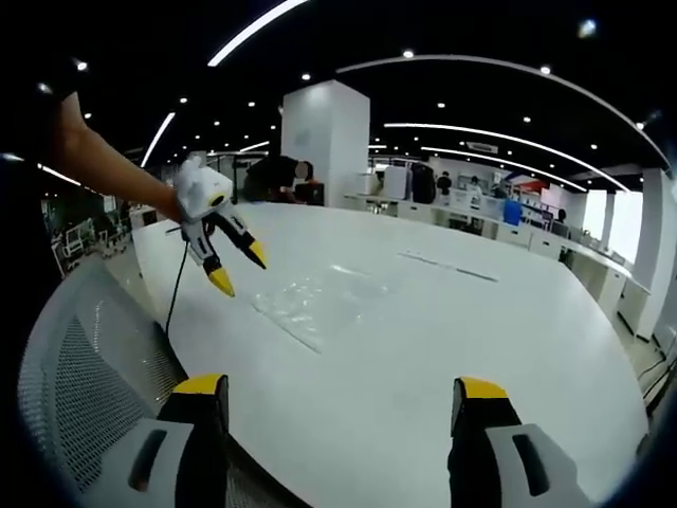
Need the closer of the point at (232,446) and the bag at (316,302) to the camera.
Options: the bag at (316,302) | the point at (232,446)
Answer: the point at (232,446)
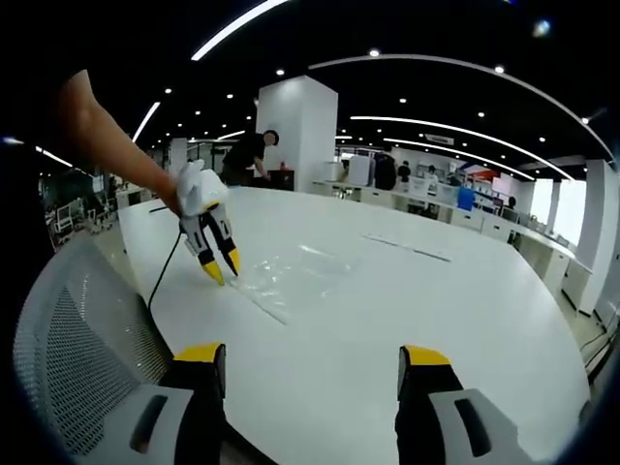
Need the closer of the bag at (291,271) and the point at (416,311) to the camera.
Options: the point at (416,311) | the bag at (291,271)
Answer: the point at (416,311)
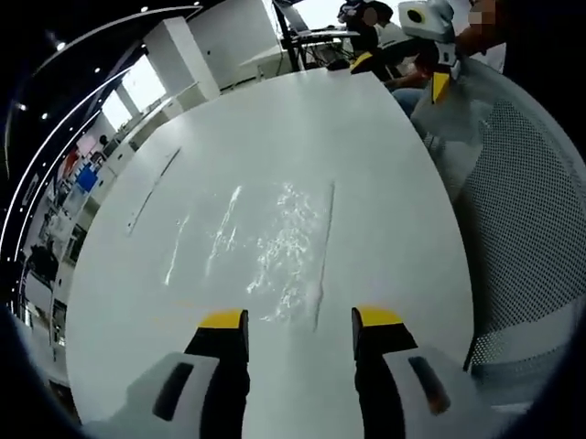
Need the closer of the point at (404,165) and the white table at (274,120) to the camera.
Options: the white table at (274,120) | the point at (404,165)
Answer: the point at (404,165)
